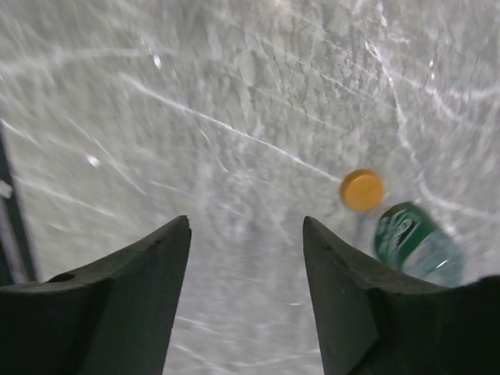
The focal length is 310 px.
- What is the separation between the fingertips and the orange-brown cap in m?
= 0.182
- sideways move needed to align with the green label in m? Count right as positive.
= 0.127
- Would the gripper still be short of the green label after advancing 0.03 metres in the direction it points? Yes or no?
= Yes.
